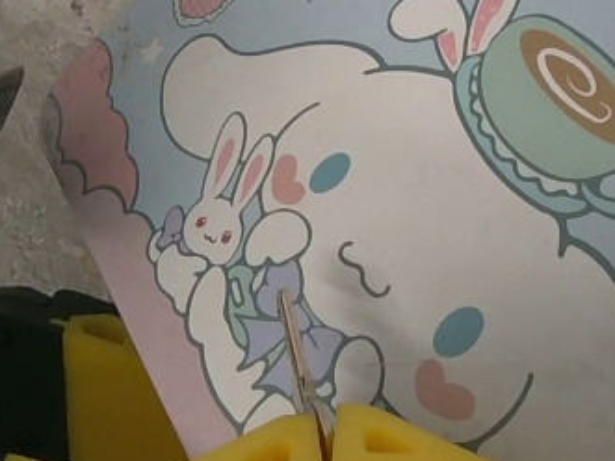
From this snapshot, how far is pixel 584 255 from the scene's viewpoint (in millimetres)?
95

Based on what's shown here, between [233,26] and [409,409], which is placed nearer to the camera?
[409,409]

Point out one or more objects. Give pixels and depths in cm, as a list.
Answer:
- tin lid (612, 194): 9.5 cm
- key (296, 344): 11.2 cm

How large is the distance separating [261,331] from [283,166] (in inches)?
1.10

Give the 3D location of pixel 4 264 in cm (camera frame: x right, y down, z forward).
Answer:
(-11.1, 1.2, 26.8)

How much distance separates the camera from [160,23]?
0.153 m

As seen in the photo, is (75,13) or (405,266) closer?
(405,266)

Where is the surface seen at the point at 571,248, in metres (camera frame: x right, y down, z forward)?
(0.035, 0.002, 0.096)

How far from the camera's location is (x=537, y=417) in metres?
0.093

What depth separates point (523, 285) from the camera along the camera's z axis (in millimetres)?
98

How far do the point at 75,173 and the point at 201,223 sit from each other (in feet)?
0.128

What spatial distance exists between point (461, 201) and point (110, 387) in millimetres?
100

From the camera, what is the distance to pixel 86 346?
16.5 cm

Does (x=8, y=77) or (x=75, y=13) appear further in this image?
(x=75, y=13)

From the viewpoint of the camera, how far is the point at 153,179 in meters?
0.138

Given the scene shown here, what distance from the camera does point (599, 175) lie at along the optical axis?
9.7cm

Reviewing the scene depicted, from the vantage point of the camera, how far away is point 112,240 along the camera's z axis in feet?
0.457
